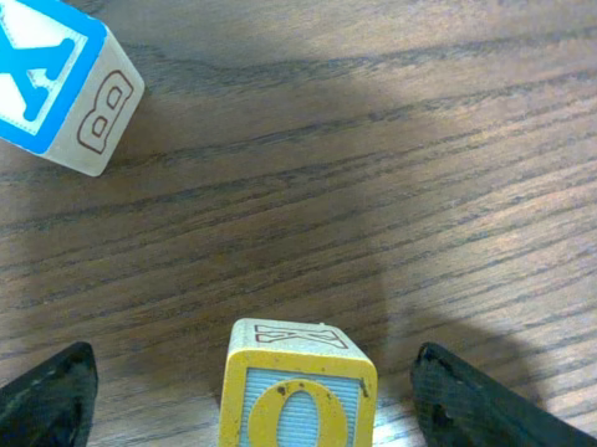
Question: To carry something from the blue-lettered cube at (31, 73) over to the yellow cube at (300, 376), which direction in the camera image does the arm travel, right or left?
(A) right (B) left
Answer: A

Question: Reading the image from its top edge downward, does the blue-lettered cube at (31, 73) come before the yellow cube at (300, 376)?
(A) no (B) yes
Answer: B

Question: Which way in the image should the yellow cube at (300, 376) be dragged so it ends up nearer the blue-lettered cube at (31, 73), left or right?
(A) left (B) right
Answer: A

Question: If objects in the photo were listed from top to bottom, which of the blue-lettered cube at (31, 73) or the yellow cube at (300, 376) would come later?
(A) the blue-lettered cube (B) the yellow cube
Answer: B

